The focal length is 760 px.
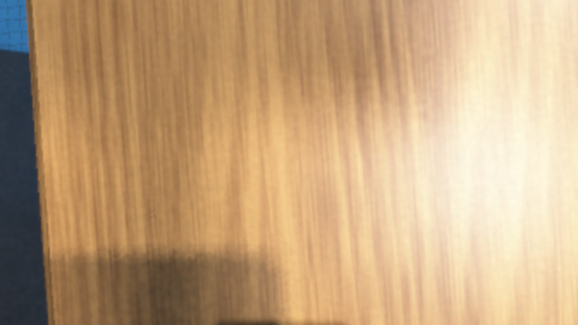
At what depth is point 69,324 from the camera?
0.12 m

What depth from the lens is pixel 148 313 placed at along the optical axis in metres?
0.12

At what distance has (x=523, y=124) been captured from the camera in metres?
0.11

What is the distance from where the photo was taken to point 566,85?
0.11 m

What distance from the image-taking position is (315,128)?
11.6 centimetres

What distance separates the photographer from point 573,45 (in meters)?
0.11

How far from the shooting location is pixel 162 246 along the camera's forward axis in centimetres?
12.0
